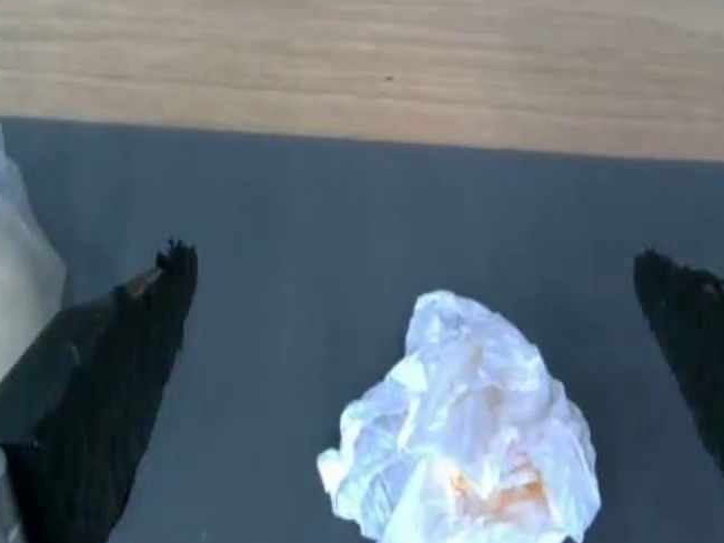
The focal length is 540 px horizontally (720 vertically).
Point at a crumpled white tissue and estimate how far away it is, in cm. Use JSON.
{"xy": [464, 472], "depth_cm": 16.4}
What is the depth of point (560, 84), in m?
0.268
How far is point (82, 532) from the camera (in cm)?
7.8
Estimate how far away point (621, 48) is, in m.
0.283
